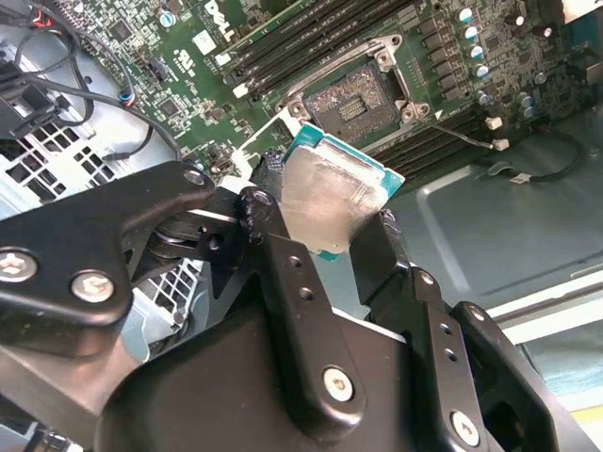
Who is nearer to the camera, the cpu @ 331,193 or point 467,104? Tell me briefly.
the cpu @ 331,193
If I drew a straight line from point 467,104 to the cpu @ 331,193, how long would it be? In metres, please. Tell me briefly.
About 0.196 meters apart.
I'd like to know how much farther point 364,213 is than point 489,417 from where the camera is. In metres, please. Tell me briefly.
Close to 0.055 meters.
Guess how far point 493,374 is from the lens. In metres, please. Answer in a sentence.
The camera is 0.097 meters from point 493,374.
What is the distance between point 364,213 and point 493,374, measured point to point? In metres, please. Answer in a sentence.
I get 0.072 meters.
